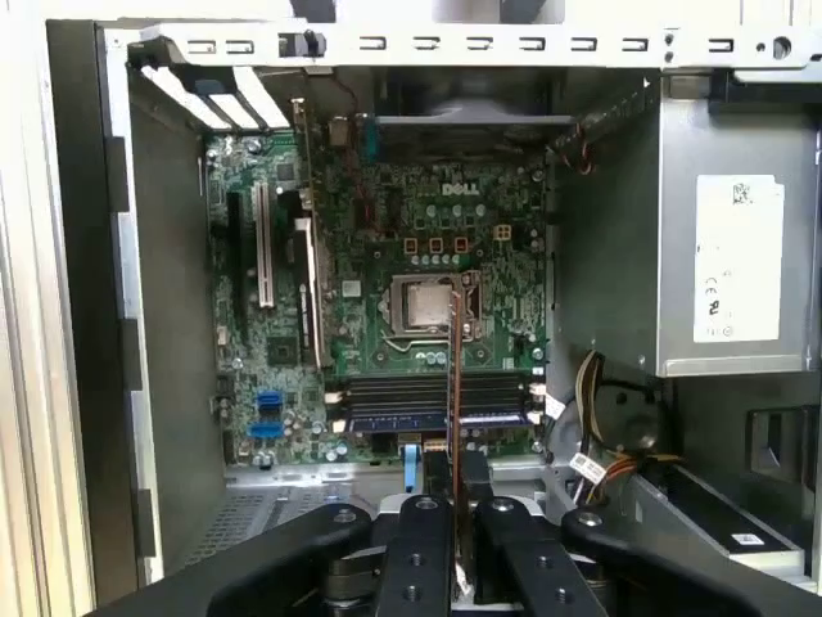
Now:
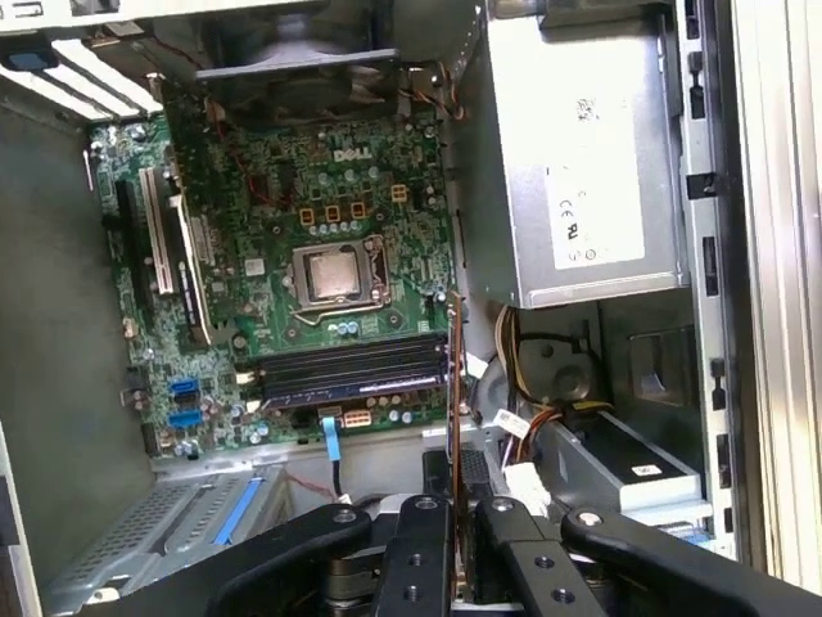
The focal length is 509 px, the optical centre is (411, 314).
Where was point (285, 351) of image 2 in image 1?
[372, 374]
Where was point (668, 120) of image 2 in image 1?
[817, 212]
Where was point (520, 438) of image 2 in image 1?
[594, 483]
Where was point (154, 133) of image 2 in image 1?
[270, 147]
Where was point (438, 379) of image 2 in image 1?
[521, 418]
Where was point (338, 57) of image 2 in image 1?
[515, 118]
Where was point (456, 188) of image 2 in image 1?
[554, 232]
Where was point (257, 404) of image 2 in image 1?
[343, 424]
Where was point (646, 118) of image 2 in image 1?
[797, 208]
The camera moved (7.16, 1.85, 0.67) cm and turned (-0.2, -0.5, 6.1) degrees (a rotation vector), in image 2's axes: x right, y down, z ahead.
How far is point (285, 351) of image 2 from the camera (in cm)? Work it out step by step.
Match in image 1: (372, 374)
Lens distortion: small
With the camera's turn undone = (372, 374) rotated by (0.2, 0.5, -6.1) degrees = (383, 376)
Parallax in x = 383 - 285 = 98 px
Pixels from centre = 383 - 411 = -28 px
Depth = (focal length · move right - pixels from centre · move ahead) / parallax = (509 · 7.16 - (-28) · 0.67) / 98 = (3644.44 - (-18.76)) / 98 = 3663.2 / 98 = 37.4 cm
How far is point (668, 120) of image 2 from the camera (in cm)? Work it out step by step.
Match in image 1: (817, 212)
Lens distortion: small
With the camera's turn undone = (817, 212) rotated by (0.2, 0.5, -6.1) degrees = (811, 166)
Parallax in x = 811 - 668 = 143 px
Pixels from centre = 811 - 411 = 400 px
Depth = (focal length · move right - pixels from centre · move ahead) / parallax = (509 · 7.16 - 400 · 0.67) / 143 = (3644.44 - 268) / 143 = 3376.44 / 143 = 23.6 cm
